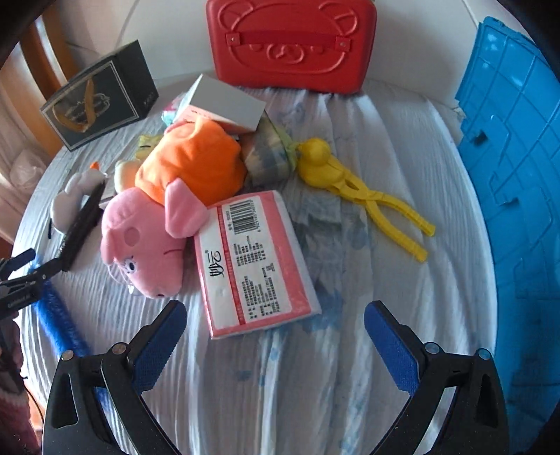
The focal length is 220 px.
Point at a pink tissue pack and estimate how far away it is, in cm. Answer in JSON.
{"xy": [255, 281], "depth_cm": 15.8}
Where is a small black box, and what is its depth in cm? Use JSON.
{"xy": [119, 86], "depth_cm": 25.5}
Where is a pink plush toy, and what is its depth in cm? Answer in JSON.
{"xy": [144, 234], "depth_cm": 16.8}
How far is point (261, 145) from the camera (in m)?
0.201
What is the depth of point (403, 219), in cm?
22.8
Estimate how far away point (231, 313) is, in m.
0.150
